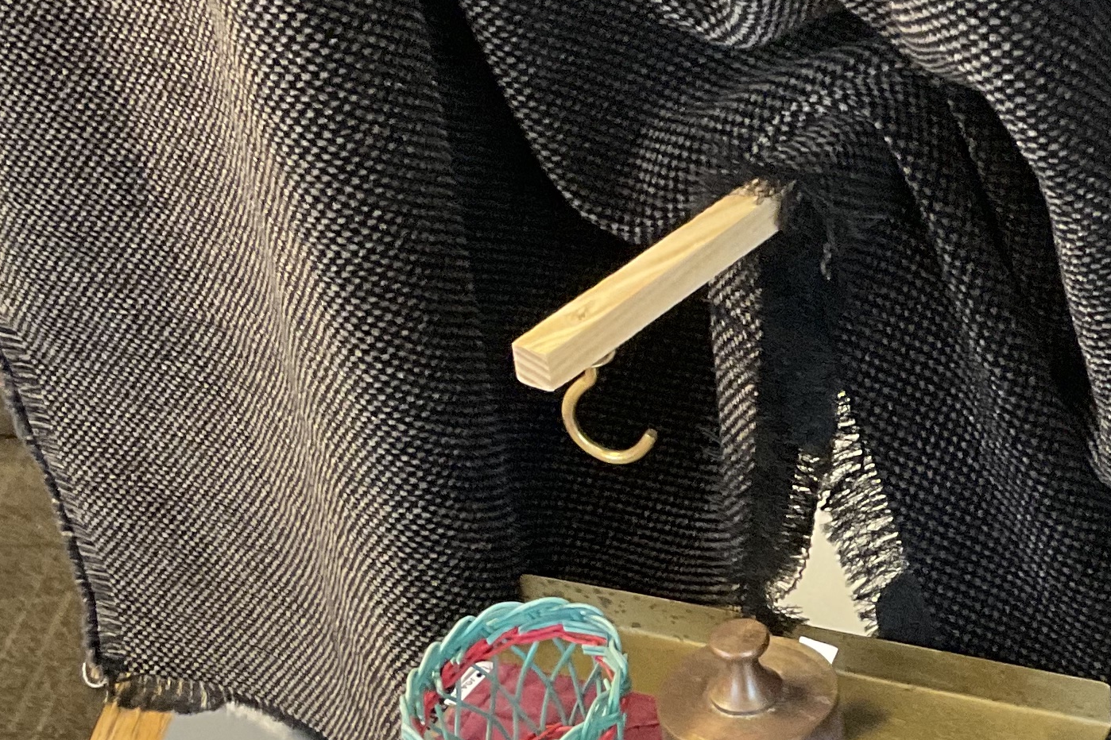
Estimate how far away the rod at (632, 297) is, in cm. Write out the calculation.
Opposite edges: (517, 378), (785, 192)
Actual span ≈ 9.4 cm
Apparent span = sqrt((785 - 517)^2 + (378 - 192)^2) = 326 px
Focal length ≈ 2690 px
Distance = focal length * actual span / apparent span = 2690 * 9.4 / 326 = 77.6 cm
